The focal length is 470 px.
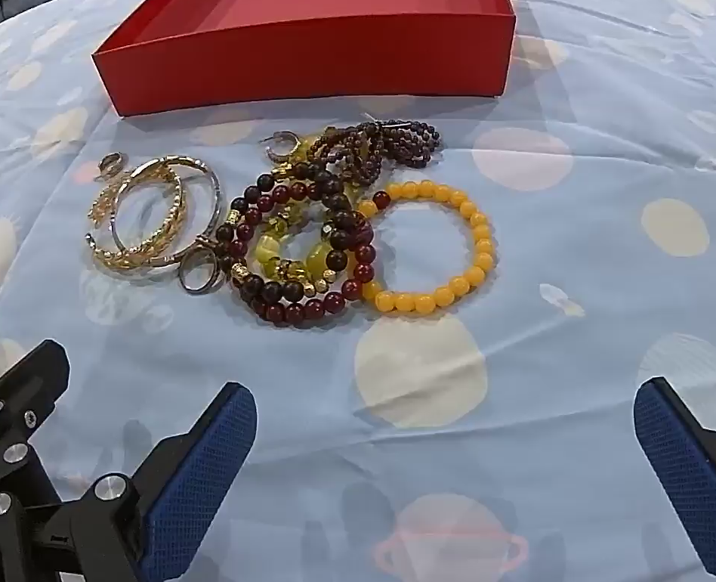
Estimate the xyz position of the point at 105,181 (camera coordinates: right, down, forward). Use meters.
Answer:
(-0.145, -0.057, 0.232)

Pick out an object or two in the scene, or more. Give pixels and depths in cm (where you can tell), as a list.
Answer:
- yellow bead bracelet (433, 246)
- dark beads (300, 249): 19.2 cm

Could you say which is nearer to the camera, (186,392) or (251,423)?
(251,423)

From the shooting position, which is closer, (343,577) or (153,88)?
(343,577)

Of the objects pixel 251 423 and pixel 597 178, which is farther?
pixel 597 178

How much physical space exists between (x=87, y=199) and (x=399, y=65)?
18.5 cm

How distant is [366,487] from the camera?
140 mm

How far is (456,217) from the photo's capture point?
0.19m

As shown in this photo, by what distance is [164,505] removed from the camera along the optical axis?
7.3 centimetres

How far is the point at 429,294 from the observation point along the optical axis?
170mm

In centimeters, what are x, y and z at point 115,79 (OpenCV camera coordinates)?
(-15.3, -12.1, 23.5)

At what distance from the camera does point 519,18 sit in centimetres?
28.3

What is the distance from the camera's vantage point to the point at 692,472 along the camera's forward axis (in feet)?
0.23

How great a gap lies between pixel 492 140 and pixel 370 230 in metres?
0.09

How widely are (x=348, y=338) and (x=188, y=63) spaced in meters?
0.18

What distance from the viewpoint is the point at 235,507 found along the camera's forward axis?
14.0 cm

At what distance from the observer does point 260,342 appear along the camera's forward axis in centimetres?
17.2

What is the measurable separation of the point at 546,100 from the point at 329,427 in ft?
0.67
